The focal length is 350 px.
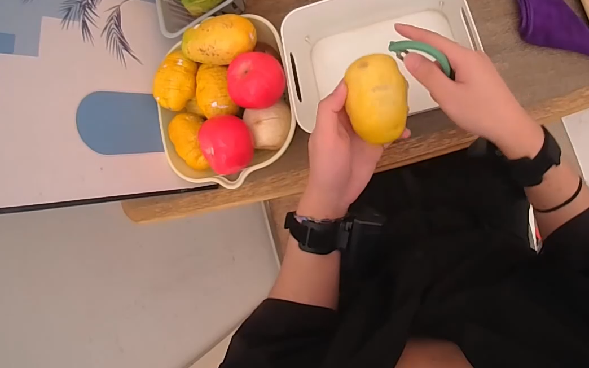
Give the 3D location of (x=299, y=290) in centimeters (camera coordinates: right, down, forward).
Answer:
(0.2, 11.9, 37.4)

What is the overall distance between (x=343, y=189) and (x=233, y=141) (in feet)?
0.53

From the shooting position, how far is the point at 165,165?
1.640ft

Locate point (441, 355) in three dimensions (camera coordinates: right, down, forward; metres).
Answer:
(0.117, 0.156, 0.258)

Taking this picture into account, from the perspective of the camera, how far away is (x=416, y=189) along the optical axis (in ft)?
1.95

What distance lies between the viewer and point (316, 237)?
0.36 m

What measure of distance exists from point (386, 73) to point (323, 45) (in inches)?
8.88

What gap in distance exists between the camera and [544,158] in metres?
0.26

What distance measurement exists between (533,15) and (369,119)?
330mm

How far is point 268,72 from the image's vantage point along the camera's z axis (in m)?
0.41

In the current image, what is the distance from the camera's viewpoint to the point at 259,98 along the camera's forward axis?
0.42 metres

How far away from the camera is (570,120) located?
3.259 ft

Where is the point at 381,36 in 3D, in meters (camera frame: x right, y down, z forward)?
(0.127, -0.221, 0.476)

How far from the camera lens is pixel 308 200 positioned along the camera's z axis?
35.4 centimetres

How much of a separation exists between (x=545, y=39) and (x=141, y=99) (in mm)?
621

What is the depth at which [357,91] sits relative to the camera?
0.31m

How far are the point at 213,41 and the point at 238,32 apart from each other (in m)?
0.04
